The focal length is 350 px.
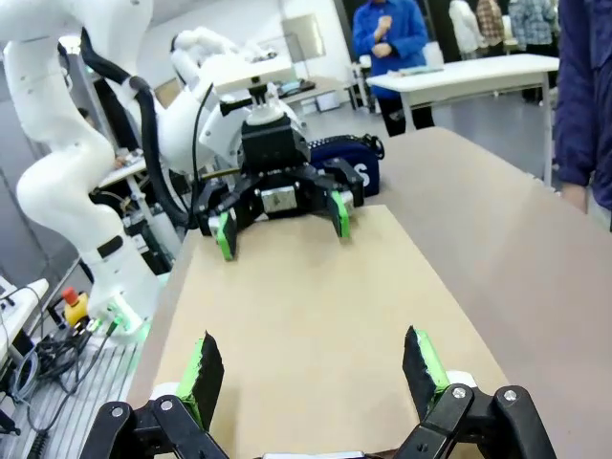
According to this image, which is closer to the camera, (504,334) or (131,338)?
(504,334)

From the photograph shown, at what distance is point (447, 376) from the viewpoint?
0.116 meters

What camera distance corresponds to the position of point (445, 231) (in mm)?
419

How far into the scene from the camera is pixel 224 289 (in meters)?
0.251

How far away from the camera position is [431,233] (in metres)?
0.425

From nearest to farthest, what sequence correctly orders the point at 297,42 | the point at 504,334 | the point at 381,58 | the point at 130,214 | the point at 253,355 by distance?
the point at 253,355
the point at 504,334
the point at 381,58
the point at 130,214
the point at 297,42

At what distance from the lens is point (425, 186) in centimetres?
53.6

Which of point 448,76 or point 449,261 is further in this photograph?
point 448,76

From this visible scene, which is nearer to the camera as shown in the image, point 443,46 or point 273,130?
point 273,130

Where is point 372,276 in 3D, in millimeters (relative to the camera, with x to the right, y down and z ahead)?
(46, 27, 242)

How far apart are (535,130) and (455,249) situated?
356.4cm

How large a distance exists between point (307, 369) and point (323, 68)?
19.619ft

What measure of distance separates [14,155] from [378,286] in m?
3.814

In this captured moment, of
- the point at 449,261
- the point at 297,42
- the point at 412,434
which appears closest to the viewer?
the point at 412,434

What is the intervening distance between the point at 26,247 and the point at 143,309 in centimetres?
317.7

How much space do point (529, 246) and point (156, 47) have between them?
6170 millimetres

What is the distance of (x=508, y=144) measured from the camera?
280.8cm

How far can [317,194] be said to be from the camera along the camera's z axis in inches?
12.29

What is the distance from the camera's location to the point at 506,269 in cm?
32.9

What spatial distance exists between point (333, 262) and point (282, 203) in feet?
0.280

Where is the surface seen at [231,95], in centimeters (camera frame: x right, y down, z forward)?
(-7.7, -14.7, 33.2)

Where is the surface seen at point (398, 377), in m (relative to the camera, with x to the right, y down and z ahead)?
(0.046, 0.069, 0.160)

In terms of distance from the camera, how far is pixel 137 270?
0.643 m
